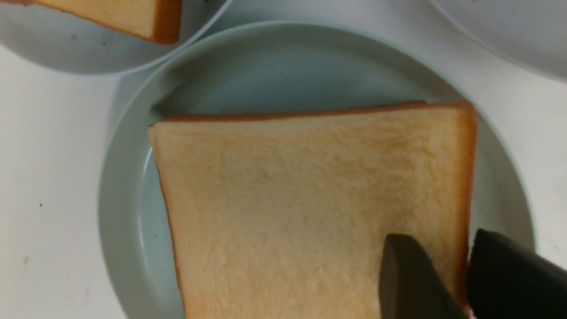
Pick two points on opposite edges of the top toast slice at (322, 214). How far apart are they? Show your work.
Real size ≈ 10.4 cm
Opposite edges: (169, 223), (470, 206)
Size in pixels = √((470 − 169)² + (223 − 206)²) = 301 px
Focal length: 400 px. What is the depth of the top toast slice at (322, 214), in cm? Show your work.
Depth = focal length × real size ÷ size in pixels = 400 × 10.4 ÷ 301 = 13.8 cm
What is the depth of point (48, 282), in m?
0.245
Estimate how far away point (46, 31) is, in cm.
20.0
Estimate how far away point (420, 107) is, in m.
0.119
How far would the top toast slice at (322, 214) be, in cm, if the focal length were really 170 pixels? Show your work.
Depth = focal length × real size ÷ size in pixels = 170 × 10.4 ÷ 301 = 5.9 cm
